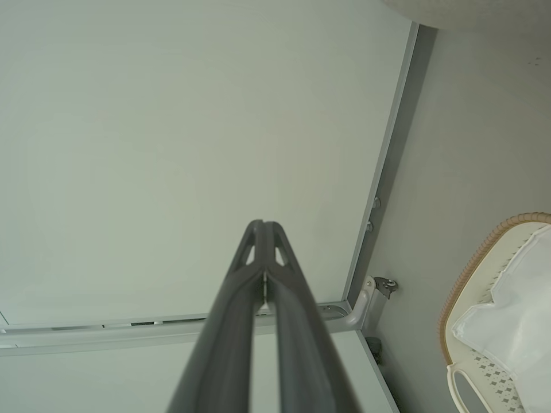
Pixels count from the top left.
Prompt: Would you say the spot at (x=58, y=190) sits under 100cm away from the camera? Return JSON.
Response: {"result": true}

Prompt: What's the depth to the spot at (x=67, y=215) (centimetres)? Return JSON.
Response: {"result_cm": 70.2}

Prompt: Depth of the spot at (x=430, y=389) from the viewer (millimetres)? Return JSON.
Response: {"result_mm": 727}

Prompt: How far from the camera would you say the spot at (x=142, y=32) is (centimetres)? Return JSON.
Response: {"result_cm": 55.1}

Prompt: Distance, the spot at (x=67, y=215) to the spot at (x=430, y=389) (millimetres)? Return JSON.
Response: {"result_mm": 1035}

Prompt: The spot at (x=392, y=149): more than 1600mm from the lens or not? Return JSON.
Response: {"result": false}

